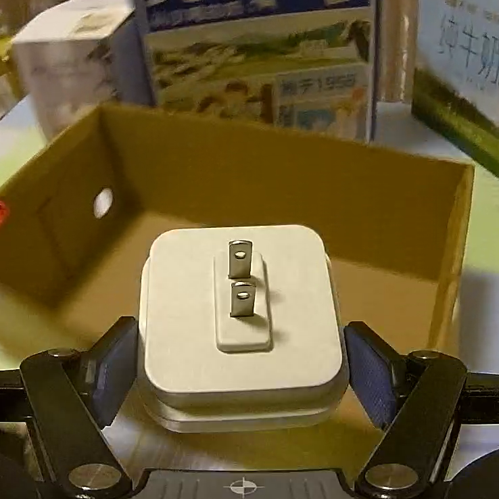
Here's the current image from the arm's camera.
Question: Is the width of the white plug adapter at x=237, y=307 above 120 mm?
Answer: no

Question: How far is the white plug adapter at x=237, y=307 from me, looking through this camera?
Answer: 4.7 in

